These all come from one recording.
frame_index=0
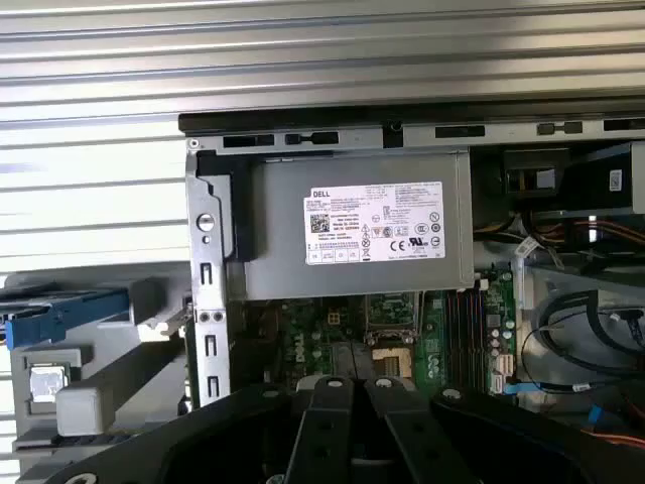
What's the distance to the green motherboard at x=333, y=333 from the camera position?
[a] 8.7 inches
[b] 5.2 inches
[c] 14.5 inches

c

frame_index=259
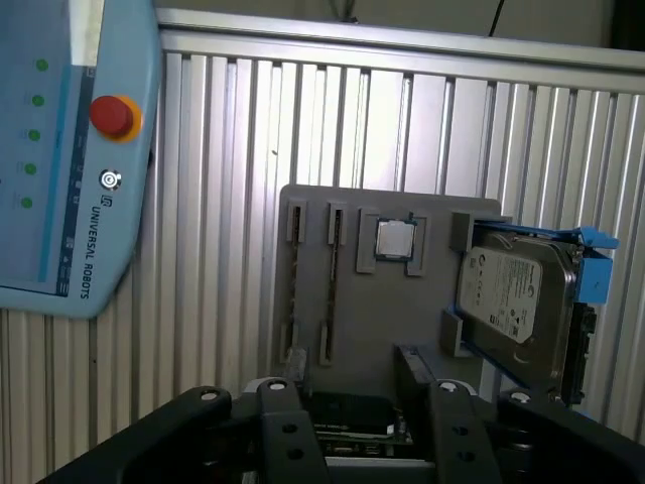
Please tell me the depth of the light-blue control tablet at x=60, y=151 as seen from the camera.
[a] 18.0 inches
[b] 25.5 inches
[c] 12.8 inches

c

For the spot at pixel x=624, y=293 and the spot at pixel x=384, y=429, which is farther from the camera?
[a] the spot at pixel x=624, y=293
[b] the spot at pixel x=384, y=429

a

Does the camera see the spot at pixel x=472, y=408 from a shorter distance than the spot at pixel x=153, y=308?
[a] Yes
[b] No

a

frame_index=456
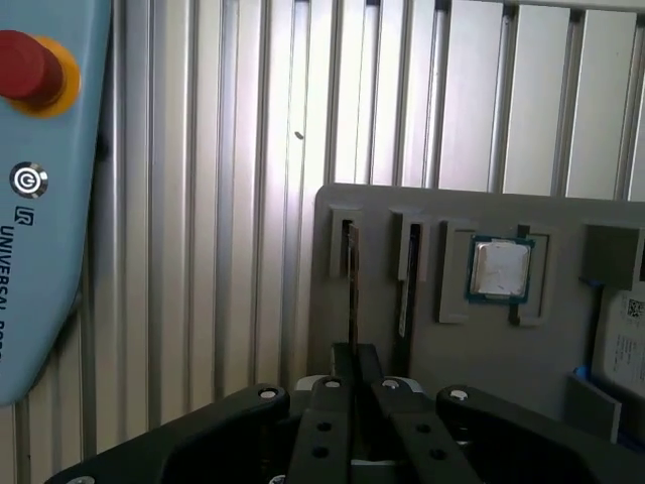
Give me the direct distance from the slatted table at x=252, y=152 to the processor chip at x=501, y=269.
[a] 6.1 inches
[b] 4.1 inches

a

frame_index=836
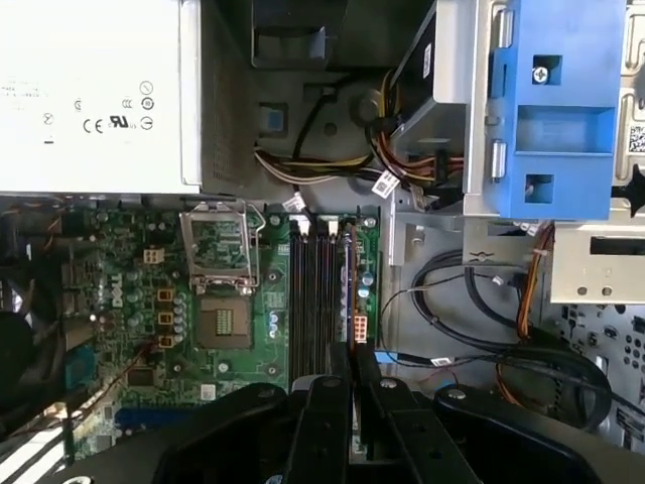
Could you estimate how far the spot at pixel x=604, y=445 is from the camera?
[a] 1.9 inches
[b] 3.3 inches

b

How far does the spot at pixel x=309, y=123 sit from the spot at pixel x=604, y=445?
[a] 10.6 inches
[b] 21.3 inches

a

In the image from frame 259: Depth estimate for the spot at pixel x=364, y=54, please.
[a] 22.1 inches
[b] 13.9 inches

b

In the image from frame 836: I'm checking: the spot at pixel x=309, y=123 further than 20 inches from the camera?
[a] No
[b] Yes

a

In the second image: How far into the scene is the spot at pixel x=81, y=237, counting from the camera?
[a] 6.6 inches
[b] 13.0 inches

b

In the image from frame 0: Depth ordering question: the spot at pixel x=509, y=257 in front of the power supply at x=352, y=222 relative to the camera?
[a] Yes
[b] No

b

